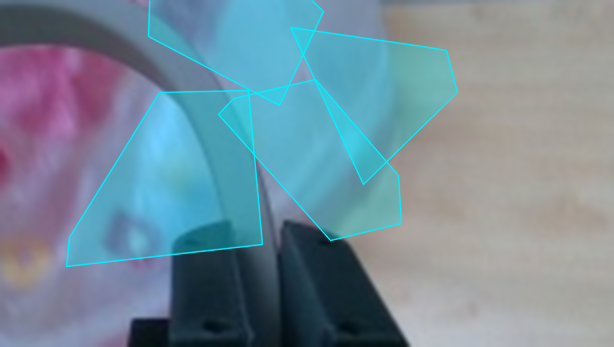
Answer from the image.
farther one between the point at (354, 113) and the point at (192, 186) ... point at (354, 113)
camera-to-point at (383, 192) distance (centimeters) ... 42
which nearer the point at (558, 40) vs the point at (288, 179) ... point at (288, 179)
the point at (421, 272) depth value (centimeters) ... 37
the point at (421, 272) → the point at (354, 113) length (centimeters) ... 9
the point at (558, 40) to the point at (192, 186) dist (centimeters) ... 26
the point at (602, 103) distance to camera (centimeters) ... 42
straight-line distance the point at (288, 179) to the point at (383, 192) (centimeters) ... 8
